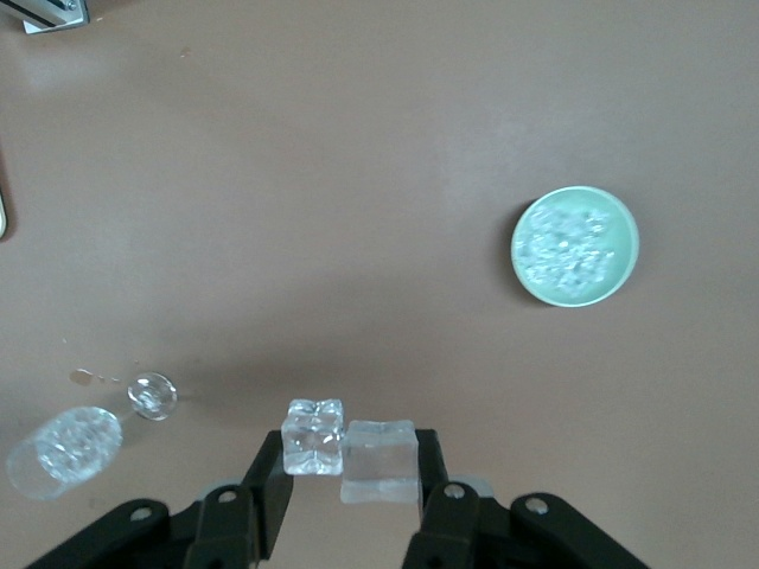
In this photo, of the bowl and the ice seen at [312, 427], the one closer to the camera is the ice.
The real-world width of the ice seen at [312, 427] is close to 1.9 cm.
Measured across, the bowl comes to 13.5 cm.
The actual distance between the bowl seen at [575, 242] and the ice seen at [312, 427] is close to 46.2 cm.
